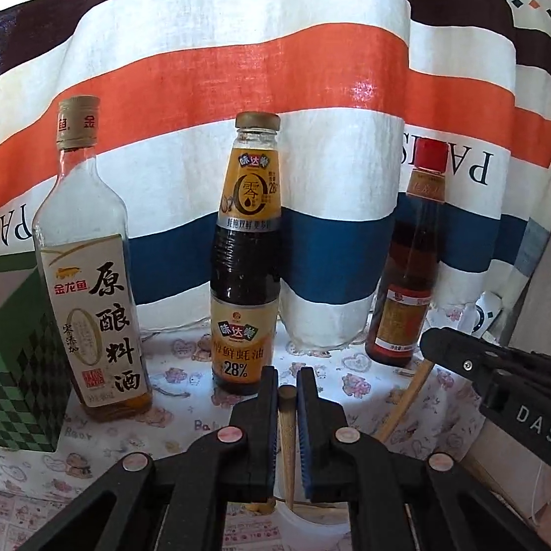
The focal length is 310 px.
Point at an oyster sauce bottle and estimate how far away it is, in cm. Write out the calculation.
Position in the image: (247, 263)
Edge pixels: (212, 250), (277, 253)
Apparent span = √((277 − 212)² + (253 − 250)²) = 65 px
True span ≈ 5.1 cm
Depth = focal length × true span ÷ apparent span = 310 × 5.1 ÷ 65 = 24.3 cm
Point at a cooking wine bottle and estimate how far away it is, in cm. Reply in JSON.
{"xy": [95, 283], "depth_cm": 17.7}
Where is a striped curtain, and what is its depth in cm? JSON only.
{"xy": [284, 64], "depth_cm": 17.7}
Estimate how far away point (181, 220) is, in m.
0.234
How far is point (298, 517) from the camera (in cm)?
20.7
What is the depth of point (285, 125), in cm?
20.3
